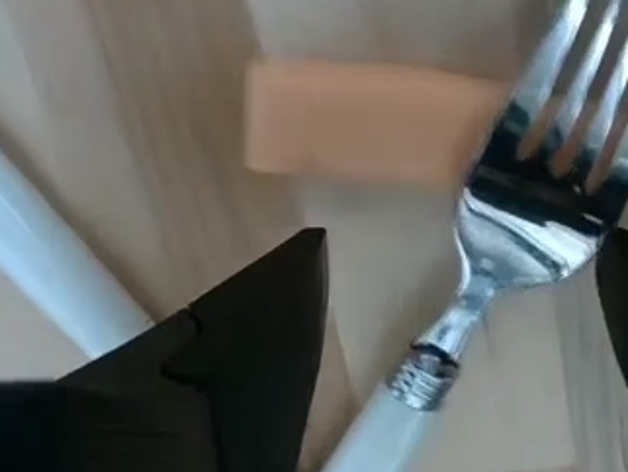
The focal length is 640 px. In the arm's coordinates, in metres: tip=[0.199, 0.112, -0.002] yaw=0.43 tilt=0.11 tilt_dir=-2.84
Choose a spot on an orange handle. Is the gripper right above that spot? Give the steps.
Orange handle: pixel (370, 122)
Going straight down, the gripper lands at: (464, 257)
Offset right in the image ≈ -0.014 m
Offset up in the image ≈ 0.026 m
Image right, in the arm's axes = (cos(yaw), sin(yaw)) = (cos(0.43), sin(0.43)) = (0.909, 0.417)
Image up, in the arm's axes = (-sin(yaw), cos(yaw)) = (-0.417, 0.909)
Move = offset right × image right + offset up × image up = -0.014 × (0.909, 0.417) + 0.026 × (-0.417, 0.909) = (-0.024, 0.018) m
Target = tip + move = (0.199, 0.112) + (-0.024, 0.018) = (0.175, 0.130) m
Length of the move = √((-0.024)² + 0.018²) = 0.030 m
Lined up (within 0.02 m)? 0.030 ≥ 0.02, so no
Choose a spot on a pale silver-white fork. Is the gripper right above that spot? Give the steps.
Pale silver-white fork: pixel (552, 179)
Going straight down, the gripper lands at: (464, 257)
Offset right in the image ≈ 0.013 m
Offset up in the image ≈ 0.018 m
Image right, in the arm's axes = (cos(yaw), sin(yaw)) = (cos(0.43), sin(0.43)) = (0.909, 0.417)
Image up, in the arm's axes = (-sin(yaw), cos(yaw)) = (-0.417, 0.909)
Move = offset right × image right + offset up × image up = 0.013 × (0.909, 0.417) + 0.018 × (-0.417, 0.909) = (0.004, 0.022) m
Target = tip + move = (0.199, 0.112) + (0.004, 0.022) = (0.203, 0.134) m
Length of the move = √(0.004² + 0.022²) = 0.022 m
Lined up (within 0.02 m)? 0.022 ≥ 0.02, so no
